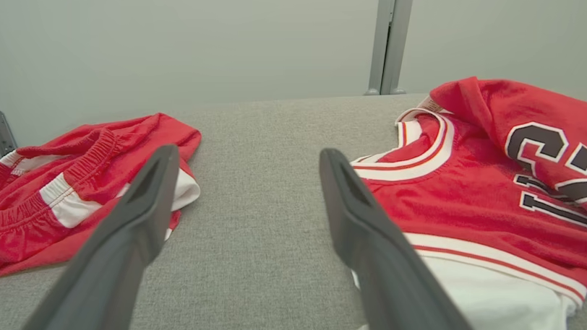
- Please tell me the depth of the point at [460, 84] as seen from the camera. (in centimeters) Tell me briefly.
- It's roughly 37.1 centimeters from the lens.
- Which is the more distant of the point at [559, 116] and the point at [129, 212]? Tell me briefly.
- Probably the point at [559, 116].
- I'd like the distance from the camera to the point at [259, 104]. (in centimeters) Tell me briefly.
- Its depth is about 52.1 centimeters.
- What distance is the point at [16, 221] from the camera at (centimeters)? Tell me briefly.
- It's roughly 25.5 centimeters from the lens.
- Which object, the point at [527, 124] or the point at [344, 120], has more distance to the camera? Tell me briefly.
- The point at [344, 120], I'd say.
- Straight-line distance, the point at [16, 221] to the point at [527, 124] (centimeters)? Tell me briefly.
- approx 43.4 centimeters
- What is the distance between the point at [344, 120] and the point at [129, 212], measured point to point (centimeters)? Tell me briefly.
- Looks like 39.9 centimeters.
